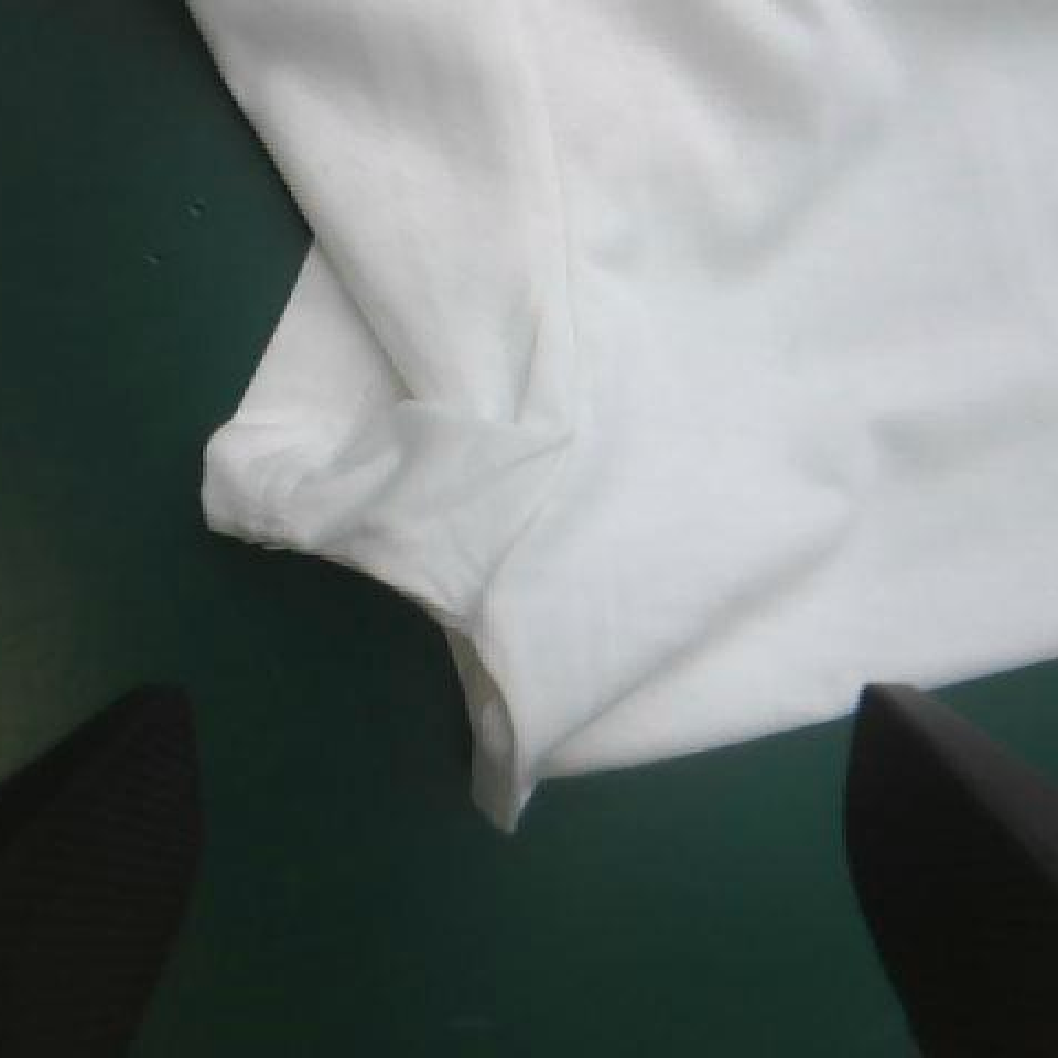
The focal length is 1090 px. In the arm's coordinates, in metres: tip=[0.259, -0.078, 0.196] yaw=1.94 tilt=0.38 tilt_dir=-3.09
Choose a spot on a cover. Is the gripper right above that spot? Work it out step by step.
Cover: at (422, 497)
Going straight down, the gripper lands at: (477, 649)
Offset right in the image ≈ -0.008 m
Offset up in the image ≈ 0.028 m
Image right, in the arm's axes = (cos(yaw), sin(yaw)) = (cos(1.94), sin(1.94)) = (-0.361, 0.933)
Image up, in the arm's axes = (-sin(yaw), cos(yaw)) = (-0.933, -0.361)
Move = offset right × image right + offset up × image up = -0.008 × (-0.361, 0.933) + 0.028 × (-0.933, -0.361) = (-0.023, -0.018) m
Goal = tip + move = (0.259, -0.078) + (-0.023, -0.018) = (0.236, -0.096) m
Distance to move = √((-0.023)² + (-0.018)²) = 0.029 m
Lined up (within 0.02 m)? 0.029 ≥ 0.02, so no
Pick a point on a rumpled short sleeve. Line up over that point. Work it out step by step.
Rumpled short sleeve: at (380, 472)
Going straight down, the gripper lands at: (477, 649)
Offset right in the image ≈ -0.017 m
Offset up in the image ≈ 0.032 m
Image right, in the arm's axes = (cos(yaw), sin(yaw)) = (cos(1.94), sin(1.94)) = (-0.361, 0.933)
Image up, in the arm's axes = (-sin(yaw), cos(yaw)) = (-0.933, -0.361)
Move = offset right × image right + offset up × image up = -0.017 × (-0.361, 0.933) + 0.032 × (-0.933, -0.361) = (-0.024, -0.027) m
Goal = tip + move = (0.259, -0.078) + (-0.024, -0.027) = (0.235, -0.105) m
Distance to move = √((-0.024)² + (-0.027)²) = 0.036 m
Lined up to begin with (within 0.02 m)? 0.036 ≥ 0.02, so no
